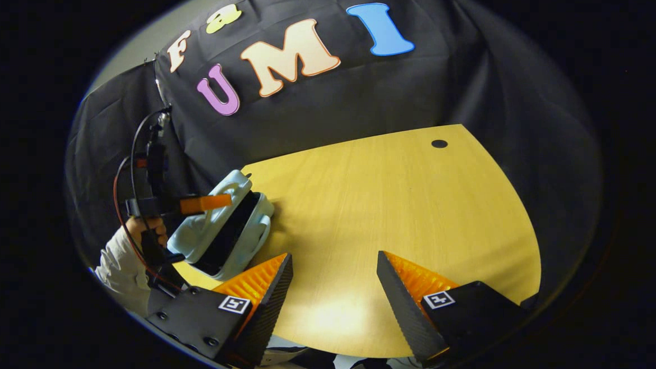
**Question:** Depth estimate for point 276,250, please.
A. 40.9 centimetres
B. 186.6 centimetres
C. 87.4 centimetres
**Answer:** A

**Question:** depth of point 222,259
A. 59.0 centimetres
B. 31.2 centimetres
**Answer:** B

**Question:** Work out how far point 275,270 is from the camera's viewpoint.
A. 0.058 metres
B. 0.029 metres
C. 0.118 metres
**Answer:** C

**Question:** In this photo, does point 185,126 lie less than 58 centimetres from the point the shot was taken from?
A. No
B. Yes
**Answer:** A

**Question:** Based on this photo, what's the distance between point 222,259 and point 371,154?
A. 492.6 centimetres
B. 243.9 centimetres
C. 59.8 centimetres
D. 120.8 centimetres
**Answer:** C

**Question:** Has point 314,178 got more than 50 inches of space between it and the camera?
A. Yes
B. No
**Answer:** B

